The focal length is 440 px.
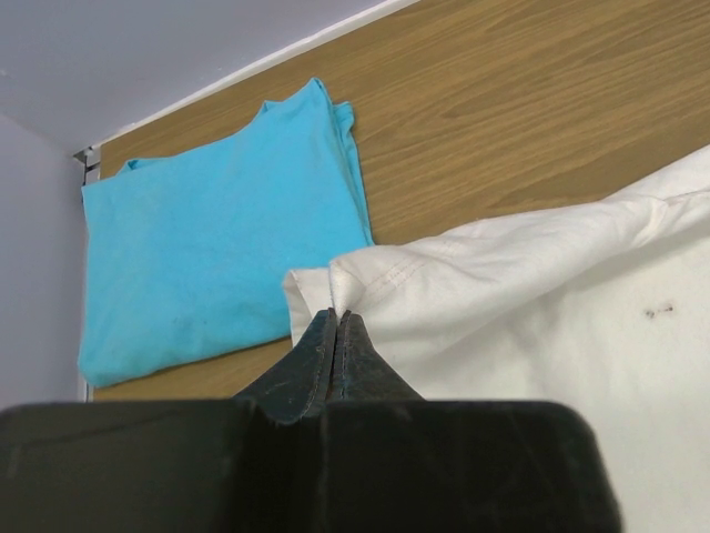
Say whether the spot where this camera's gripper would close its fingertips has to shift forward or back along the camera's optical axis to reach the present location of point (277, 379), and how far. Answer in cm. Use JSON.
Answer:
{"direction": "back", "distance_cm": 6.2}

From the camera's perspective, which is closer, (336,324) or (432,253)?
(336,324)

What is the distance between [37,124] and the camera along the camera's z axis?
1.508 ft

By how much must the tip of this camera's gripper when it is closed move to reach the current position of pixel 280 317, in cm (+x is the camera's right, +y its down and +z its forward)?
(-5.1, 1.6, 16.6)

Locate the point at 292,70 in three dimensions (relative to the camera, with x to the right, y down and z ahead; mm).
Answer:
(-65, -199, 425)

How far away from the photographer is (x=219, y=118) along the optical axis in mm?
433

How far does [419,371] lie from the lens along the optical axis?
28.1 centimetres

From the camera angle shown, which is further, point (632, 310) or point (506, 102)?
point (506, 102)

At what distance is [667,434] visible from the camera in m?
0.234

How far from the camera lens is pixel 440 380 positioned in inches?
10.94

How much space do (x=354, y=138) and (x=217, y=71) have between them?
0.192 meters

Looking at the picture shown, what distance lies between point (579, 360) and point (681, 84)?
213 mm

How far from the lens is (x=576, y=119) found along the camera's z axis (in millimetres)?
318

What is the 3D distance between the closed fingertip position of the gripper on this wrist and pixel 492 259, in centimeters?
10.9

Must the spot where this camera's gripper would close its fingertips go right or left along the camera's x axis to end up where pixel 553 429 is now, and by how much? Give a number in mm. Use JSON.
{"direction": "right", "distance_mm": 20}

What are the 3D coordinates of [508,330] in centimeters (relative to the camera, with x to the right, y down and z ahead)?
(9.6, 3.7, 27.7)

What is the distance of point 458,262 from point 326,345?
0.136m

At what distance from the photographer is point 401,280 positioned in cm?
20.3

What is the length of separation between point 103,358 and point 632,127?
1.417 ft

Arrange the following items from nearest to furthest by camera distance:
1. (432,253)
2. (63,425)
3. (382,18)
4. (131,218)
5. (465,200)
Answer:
(63,425) → (432,253) → (465,200) → (131,218) → (382,18)

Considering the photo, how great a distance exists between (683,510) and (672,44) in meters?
0.311

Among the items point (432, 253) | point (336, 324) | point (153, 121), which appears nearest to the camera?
point (336, 324)

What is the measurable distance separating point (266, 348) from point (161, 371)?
0.095m

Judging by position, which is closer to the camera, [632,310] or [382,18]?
[632,310]

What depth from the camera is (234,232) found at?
353mm

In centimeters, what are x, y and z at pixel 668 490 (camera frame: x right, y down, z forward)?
(16.3, 11.4, 22.6)

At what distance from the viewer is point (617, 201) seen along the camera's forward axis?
0.241 metres
